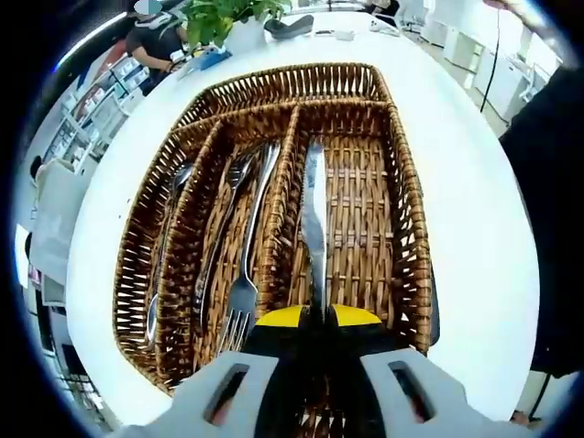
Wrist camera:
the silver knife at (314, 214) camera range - 0.133 meters
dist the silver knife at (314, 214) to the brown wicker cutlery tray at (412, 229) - 0.066 meters
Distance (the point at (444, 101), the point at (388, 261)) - 0.278 meters
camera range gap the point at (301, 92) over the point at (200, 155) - 0.065 meters
